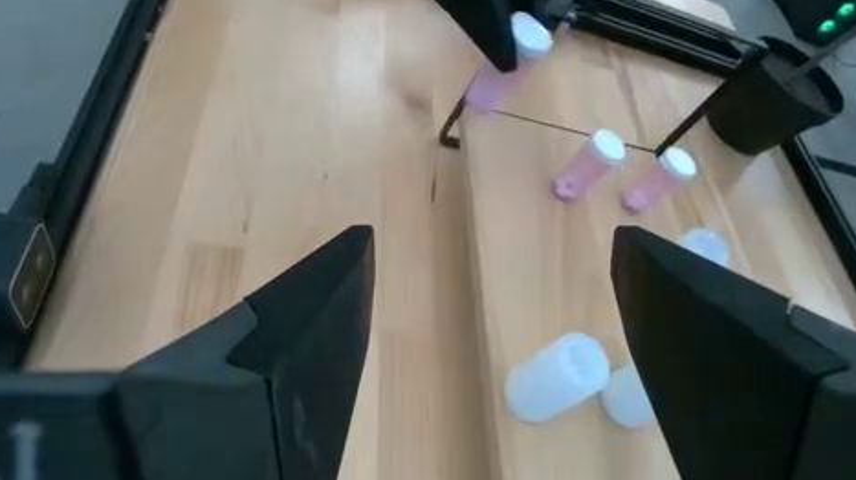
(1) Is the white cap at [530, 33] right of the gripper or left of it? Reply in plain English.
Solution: Measured against the claw, the white cap at [530, 33] lies right.
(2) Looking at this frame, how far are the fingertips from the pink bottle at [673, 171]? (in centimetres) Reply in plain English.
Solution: Measured at the fingertips, my distance to the pink bottle at [673, 171] is 38.8 centimetres.
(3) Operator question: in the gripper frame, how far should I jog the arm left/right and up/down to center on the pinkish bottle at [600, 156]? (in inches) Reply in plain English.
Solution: In gripper coordinates, pointing the fingers straight at the pinkish bottle at [600, 156] calls for a shift of 4.5 inches to the right and 3.5 inches down.
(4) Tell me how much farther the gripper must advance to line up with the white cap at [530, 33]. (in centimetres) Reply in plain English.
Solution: The approach-axis offset between the TCP and the white cap at [530, 33] is 23.5 centimetres.
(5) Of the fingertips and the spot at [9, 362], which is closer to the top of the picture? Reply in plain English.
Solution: The fingertips are nearer the top of the picture than the spot at [9, 362].
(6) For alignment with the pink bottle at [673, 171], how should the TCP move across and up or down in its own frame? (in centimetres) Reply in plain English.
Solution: Aligning the claw with the pink bottle at [673, 171] in gripper coordinates takes 17.7 centimetres to the right and 10.7 centimetres down.
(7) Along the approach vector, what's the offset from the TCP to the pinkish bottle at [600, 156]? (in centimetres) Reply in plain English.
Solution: The forward distance from the fingertips along the tool axis to the pinkish bottle at [600, 156] is 30.9 centimetres.
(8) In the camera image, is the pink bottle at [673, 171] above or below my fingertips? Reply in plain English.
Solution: The pink bottle at [673, 171] appears above the fingertips in the camera image.
